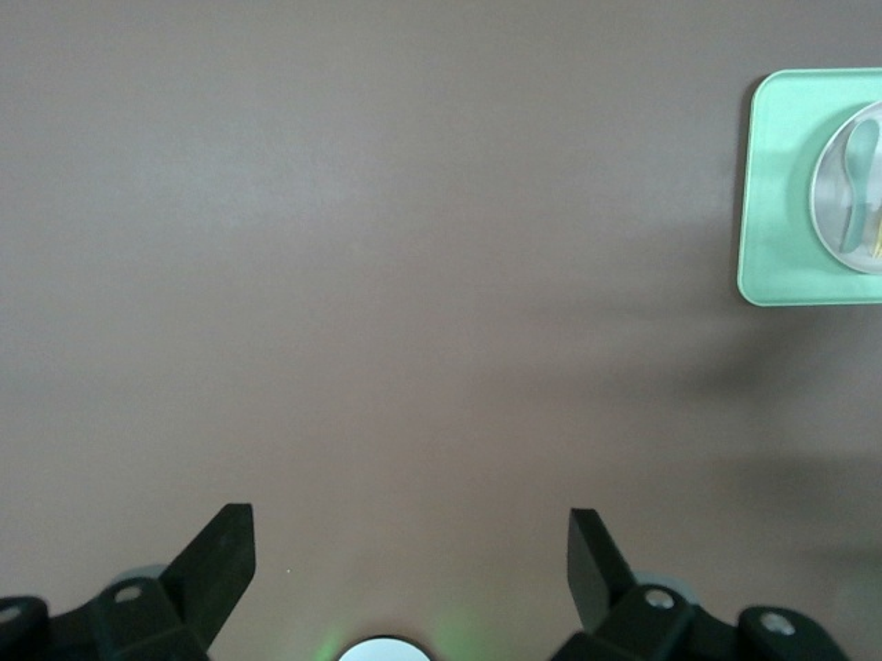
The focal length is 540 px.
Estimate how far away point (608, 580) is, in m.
0.115
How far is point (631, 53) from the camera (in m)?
0.591
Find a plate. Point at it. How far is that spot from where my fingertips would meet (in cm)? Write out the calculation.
Where the fingertips would meet: at (411, 538), depth ~ 16.4 cm
Plate: at (834, 193), depth ~ 60.1 cm
Ahead = object depth - fingertip depth = 60.1 - 16.4 = 43.7 cm
Right of the fingertips ~ 45.2 cm
Down from the fingertips ~ -22.5 cm
Distance = sqrt(ahead**2 + right**2 + down**2) = sqrt(43.7**2 + 45.2**2 + (-22.5)**2) = 66.8 cm
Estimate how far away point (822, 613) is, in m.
0.723
